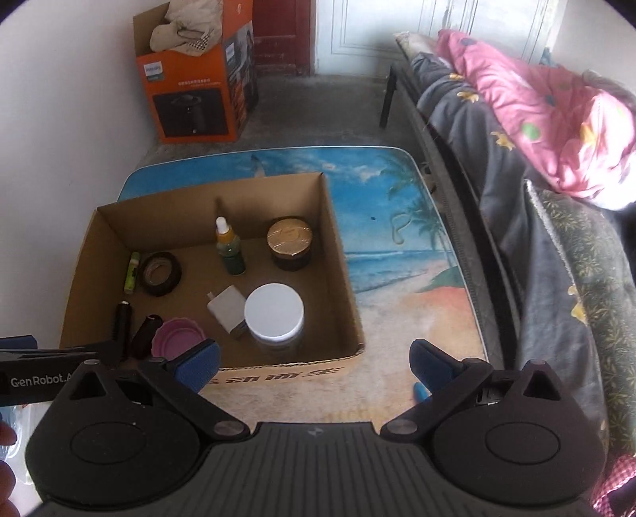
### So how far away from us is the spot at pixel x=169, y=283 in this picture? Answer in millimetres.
354 mm from the camera.

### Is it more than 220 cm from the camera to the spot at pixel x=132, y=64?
No

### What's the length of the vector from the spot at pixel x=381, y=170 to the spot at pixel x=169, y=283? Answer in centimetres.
Around 39.3 cm, point to point.

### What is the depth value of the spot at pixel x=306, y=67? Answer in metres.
Estimated at 1.585 m.

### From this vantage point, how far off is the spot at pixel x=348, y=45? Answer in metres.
1.461 m, roughly.

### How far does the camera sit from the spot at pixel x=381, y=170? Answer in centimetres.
The camera is 49.9 cm from the spot at pixel x=381, y=170.

